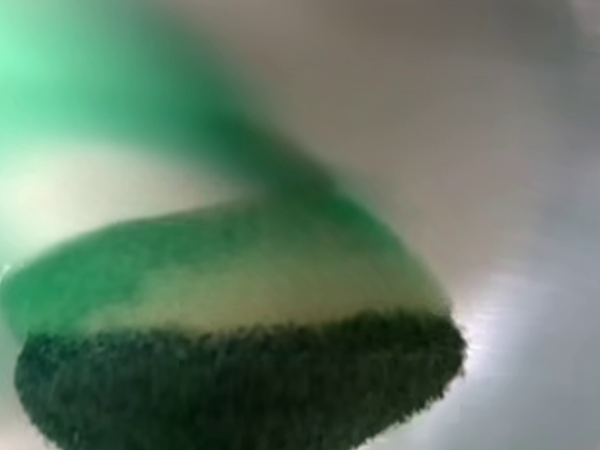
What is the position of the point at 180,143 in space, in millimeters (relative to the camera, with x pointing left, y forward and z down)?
(15, 78, -10)

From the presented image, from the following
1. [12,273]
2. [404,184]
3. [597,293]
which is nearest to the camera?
[12,273]

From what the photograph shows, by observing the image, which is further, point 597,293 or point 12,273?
point 597,293

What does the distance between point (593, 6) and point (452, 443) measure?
89mm

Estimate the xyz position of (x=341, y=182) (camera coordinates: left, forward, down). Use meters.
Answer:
(-0.006, 0.091, -0.006)

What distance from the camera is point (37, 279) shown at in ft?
0.251

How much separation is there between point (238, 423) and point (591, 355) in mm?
92

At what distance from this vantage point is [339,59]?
8.2 cm

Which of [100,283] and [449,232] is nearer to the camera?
[100,283]

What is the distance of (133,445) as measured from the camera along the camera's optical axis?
80 millimetres

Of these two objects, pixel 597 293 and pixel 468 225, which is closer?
pixel 468 225

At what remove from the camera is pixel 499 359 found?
127 mm

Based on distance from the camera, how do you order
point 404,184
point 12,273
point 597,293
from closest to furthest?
point 12,273, point 404,184, point 597,293

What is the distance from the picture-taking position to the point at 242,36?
0.075 metres

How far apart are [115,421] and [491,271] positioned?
0.068 m

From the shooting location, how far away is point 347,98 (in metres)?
0.085

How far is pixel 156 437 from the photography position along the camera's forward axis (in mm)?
80

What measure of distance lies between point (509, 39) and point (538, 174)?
0.025 meters

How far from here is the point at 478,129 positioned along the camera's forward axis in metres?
0.097

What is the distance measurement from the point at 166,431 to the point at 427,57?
0.060 metres

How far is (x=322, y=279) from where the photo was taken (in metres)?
0.093

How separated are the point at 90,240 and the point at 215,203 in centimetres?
1.7

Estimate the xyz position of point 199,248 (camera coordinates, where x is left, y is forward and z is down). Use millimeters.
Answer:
(13, 83, 3)
